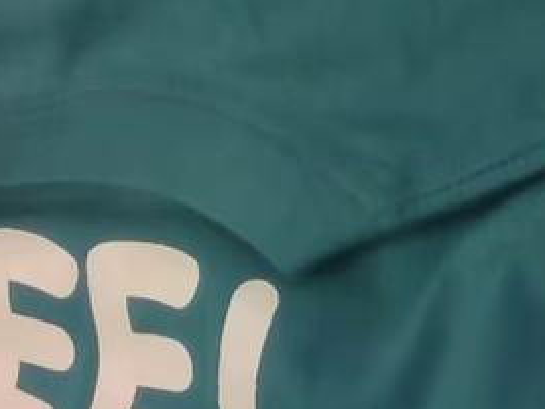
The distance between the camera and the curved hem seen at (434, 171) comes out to 26.1 cm.
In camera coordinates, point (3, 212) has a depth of 34.4 cm.
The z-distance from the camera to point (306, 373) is 27.1 cm.
